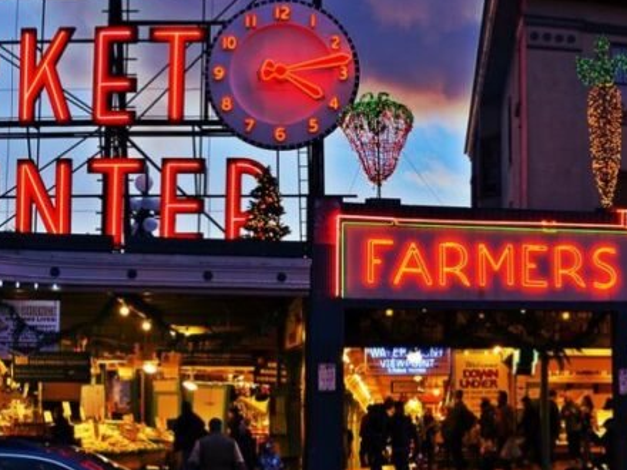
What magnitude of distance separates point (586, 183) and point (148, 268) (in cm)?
1056

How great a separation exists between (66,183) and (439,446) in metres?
10.7

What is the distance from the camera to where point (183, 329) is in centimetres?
2867

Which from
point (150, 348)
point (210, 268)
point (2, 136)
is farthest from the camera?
point (2, 136)

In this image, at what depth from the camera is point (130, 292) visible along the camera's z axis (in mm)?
23434

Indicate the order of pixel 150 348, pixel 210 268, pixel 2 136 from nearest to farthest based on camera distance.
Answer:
pixel 210 268 < pixel 150 348 < pixel 2 136

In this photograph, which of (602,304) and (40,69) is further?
(40,69)

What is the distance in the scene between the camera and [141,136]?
107ft

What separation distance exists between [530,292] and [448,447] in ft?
24.6

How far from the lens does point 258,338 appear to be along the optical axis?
2712 cm

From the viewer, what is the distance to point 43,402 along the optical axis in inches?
1146

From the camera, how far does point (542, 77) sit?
1119 inches

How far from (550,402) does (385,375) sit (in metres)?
3.86

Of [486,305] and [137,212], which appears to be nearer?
[486,305]

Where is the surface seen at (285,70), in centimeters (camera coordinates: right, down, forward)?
(-60, -360, 2902)

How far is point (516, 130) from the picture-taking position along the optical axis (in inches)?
1227

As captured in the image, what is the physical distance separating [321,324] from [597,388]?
12227mm

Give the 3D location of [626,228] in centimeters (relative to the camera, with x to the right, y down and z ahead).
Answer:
(585, -12, 2458)

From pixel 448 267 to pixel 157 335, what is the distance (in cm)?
672

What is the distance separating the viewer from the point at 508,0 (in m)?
29.9

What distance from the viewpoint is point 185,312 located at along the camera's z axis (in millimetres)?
27980

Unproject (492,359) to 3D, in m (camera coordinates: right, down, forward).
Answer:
(4.37, 3.04, 32.32)

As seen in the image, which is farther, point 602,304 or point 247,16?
point 247,16
